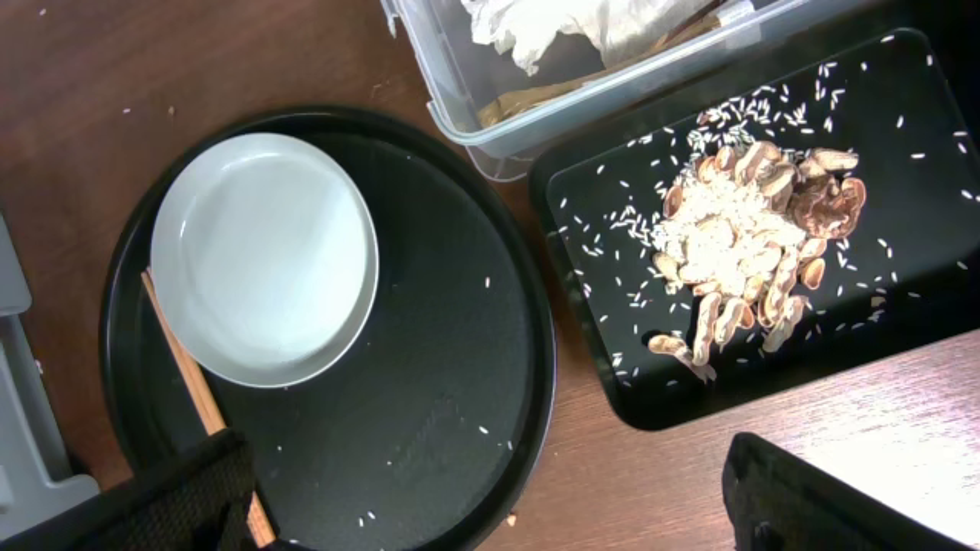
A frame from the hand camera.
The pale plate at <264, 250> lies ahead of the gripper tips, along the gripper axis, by 28.2cm.
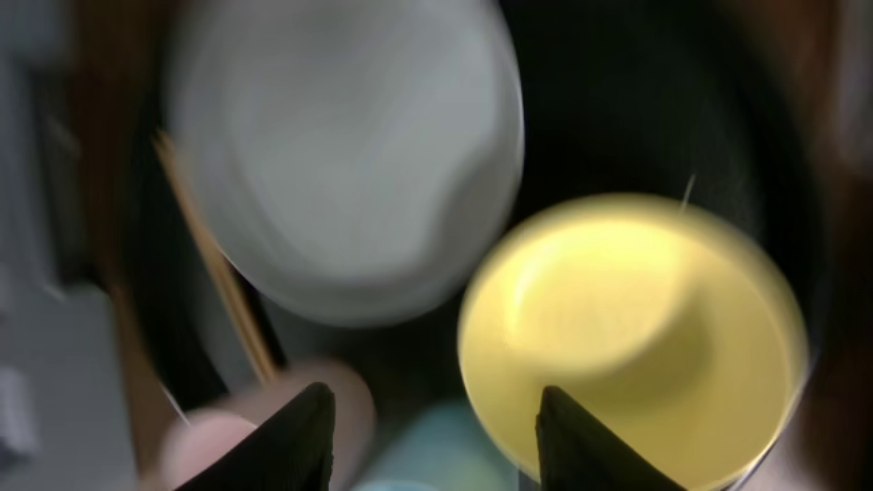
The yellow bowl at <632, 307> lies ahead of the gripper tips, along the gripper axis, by 10.1cm.
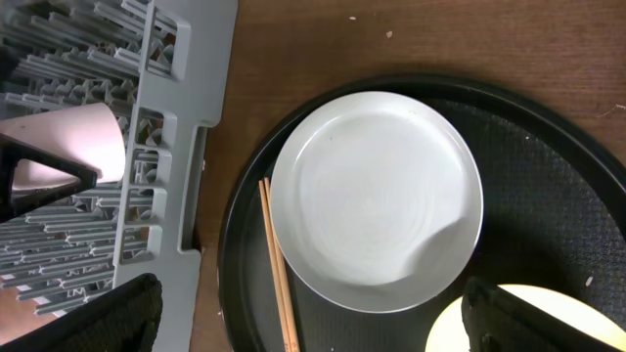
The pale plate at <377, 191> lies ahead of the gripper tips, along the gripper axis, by 18.0cm.
